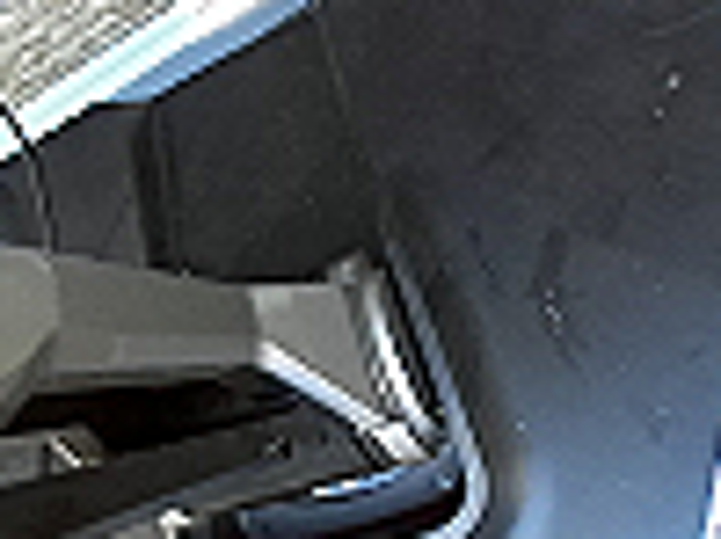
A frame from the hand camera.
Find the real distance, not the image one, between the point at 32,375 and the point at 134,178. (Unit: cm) 42.2
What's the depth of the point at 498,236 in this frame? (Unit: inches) 16.4
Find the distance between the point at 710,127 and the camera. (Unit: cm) 39.2
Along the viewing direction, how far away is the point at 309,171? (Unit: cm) 51.0
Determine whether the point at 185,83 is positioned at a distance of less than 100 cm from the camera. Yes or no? Yes
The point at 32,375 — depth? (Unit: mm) 141
